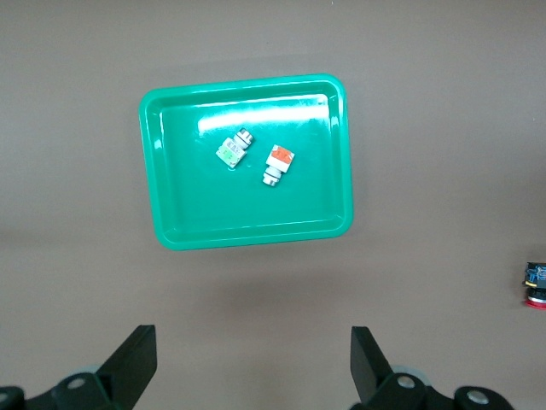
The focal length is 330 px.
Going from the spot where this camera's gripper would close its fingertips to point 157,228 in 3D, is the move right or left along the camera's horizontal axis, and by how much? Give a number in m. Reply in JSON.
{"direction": "left", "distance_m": 0.186}

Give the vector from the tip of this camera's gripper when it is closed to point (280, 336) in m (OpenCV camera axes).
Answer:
(0.019, 0.173, 0.441)

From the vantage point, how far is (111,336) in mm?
605

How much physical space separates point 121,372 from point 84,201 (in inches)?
21.23

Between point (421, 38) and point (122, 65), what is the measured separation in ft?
1.626

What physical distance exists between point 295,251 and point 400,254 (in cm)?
18.7

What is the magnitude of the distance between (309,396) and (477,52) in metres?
0.675

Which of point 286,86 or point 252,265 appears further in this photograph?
point 252,265

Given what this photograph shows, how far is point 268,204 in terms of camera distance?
0.573 metres

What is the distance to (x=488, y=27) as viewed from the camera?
536 mm

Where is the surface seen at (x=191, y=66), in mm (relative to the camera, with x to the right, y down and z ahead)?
(-139, -235, 543)

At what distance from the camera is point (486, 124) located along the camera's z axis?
557mm

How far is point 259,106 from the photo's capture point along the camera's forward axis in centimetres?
55.1

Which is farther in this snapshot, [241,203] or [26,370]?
[26,370]

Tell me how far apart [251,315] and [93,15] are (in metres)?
0.570

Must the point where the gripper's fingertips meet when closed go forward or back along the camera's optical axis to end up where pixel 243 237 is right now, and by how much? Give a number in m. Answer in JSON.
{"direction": "forward", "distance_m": 0.393}

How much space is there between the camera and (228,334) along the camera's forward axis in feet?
1.983

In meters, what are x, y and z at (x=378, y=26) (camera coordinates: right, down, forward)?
(0.168, -0.298, 0.535)

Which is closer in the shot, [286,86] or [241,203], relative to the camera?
[286,86]

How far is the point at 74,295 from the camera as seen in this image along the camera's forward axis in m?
0.595

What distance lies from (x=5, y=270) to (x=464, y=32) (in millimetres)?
890

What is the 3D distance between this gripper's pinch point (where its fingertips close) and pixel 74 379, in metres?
0.081

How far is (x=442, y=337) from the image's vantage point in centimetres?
60.7

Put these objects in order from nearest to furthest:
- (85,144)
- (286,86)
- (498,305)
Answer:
(286,86) → (85,144) → (498,305)

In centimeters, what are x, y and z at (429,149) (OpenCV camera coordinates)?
(26.3, -10.1, 56.2)

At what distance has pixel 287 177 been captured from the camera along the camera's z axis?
56.7cm

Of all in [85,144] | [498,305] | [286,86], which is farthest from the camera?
[498,305]
